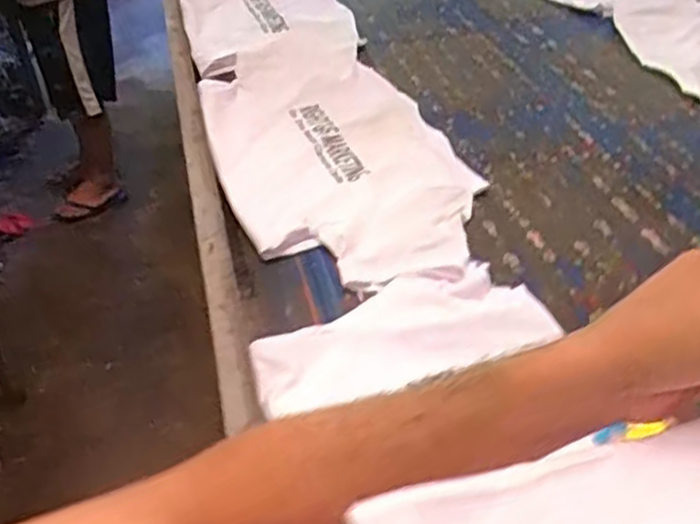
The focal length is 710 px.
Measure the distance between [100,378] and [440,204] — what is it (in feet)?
4.692

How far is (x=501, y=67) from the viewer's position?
1360 millimetres

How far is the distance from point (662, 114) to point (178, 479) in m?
1.081

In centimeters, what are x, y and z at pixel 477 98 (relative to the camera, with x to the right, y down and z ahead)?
(23.0, -29.6, 127.9)

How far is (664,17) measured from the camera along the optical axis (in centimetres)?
148.1

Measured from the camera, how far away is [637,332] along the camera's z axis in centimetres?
36.7

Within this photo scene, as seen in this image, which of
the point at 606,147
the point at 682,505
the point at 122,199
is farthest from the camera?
the point at 122,199

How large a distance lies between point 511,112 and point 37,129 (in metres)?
2.091

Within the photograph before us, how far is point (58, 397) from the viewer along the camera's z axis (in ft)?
6.635

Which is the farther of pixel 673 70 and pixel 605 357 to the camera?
pixel 673 70

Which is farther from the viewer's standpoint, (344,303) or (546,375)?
(344,303)

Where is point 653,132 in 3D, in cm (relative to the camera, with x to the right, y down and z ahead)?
(49.6, -21.1, 115.9)

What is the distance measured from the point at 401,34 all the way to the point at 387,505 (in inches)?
50.34

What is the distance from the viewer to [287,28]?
1508 mm

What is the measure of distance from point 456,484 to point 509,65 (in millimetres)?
1153

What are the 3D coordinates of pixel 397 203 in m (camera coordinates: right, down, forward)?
(0.068, -0.083, 1.002)

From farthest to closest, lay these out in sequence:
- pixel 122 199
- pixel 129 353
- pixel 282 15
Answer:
1. pixel 122 199
2. pixel 129 353
3. pixel 282 15

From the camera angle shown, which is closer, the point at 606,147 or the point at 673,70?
the point at 606,147

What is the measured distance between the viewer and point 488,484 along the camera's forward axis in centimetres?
34.9

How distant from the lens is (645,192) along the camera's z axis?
1.036 meters

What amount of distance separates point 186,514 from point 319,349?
445 millimetres

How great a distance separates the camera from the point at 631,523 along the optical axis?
1.103 feet

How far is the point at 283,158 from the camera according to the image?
113.8cm
